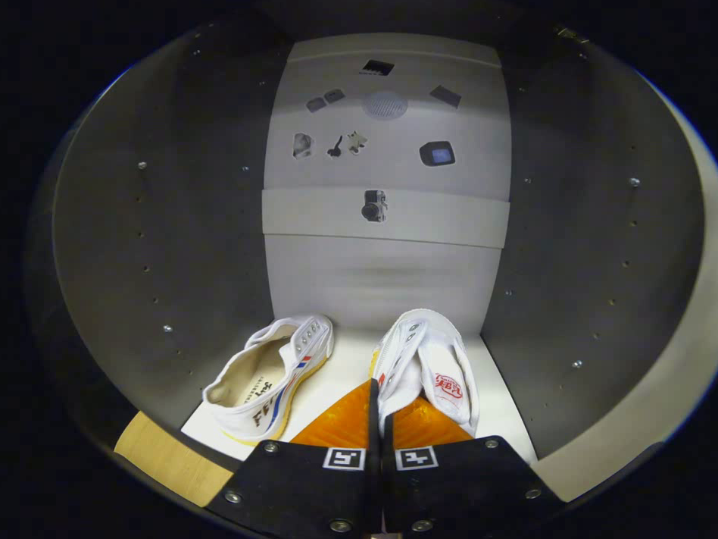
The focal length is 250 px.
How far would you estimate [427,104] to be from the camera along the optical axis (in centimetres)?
26.2

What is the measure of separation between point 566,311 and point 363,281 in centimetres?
25.0

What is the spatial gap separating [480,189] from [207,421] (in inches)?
17.11

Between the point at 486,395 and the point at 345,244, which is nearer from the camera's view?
the point at 486,395

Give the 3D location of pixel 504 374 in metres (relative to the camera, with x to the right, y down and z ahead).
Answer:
(0.166, 0.139, 0.226)

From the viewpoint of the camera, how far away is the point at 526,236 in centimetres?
22.6

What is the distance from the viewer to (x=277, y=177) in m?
0.313

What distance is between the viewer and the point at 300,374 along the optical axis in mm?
216

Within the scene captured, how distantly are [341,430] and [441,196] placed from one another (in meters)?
0.297

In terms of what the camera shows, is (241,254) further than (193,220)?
Yes

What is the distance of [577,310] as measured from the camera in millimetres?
128

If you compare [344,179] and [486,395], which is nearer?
[486,395]

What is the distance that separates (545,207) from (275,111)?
1.263ft

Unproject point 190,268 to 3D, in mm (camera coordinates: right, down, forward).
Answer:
(-165, -3, 202)

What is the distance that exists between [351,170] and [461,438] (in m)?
0.326

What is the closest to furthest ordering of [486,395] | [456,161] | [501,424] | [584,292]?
[584,292]
[501,424]
[486,395]
[456,161]

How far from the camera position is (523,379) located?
18.2 centimetres

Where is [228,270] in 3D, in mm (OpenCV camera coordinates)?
(-155, 0, 266)

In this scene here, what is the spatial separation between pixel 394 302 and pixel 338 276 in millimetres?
88

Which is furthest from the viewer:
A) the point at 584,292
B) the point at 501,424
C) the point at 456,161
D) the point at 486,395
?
the point at 456,161

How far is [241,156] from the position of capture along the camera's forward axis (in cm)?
25.5

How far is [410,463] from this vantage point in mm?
51

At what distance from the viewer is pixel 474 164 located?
272mm
